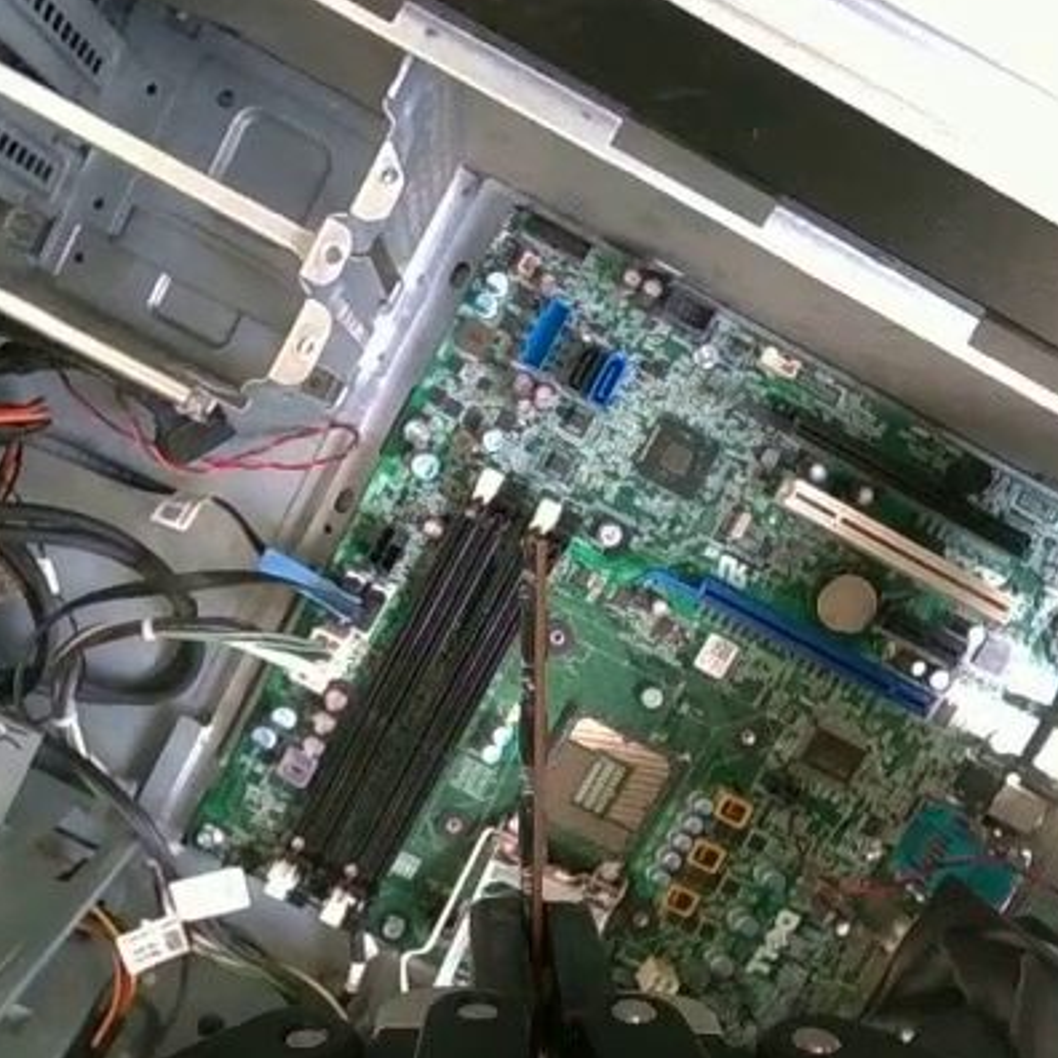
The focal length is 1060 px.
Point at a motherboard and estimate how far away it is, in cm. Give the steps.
Pixel: (818, 613)
Edges: (350, 523), (993, 839)
Size in the image = sqrt((993 - 350)**2 + (839 - 523)**2) = 716 px
Actual size ~ 24.4 cm
Distance = focal length * actual size / size in the image = 1060 * 24.4 / 716 = 36.1 cm
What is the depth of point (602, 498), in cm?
35.1
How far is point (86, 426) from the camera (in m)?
0.349
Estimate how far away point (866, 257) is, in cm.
19.4
